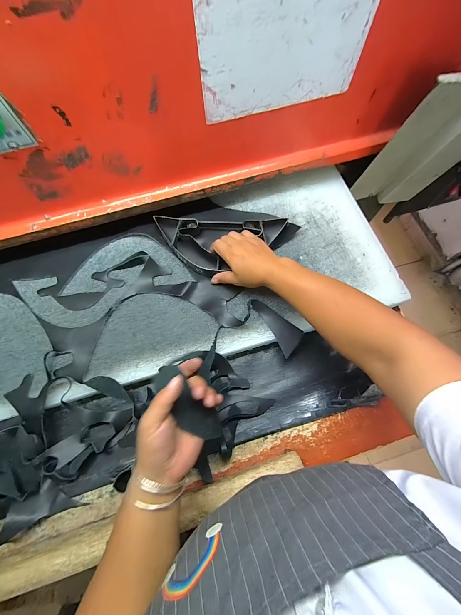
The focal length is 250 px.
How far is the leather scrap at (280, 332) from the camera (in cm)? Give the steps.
Endpoints: (251, 299), (289, 356)
Real size ≈ 12.9 cm
Size in pixels = √((289 − 251)² + (356 − 299)²) = 69 px
Distance = focal length × real size / size in pixels = 250 × 12.9 / 69 = 46.7 cm
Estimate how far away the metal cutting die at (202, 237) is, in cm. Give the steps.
Endpoints: (153, 219), (288, 222)
Real size ≈ 27.1 cm
Size in pixels = √((288 − 153)² + (222 − 219)²) = 135 px
Distance = focal length × real size / size in pixels = 250 × 27.1 / 135 = 50.2 cm
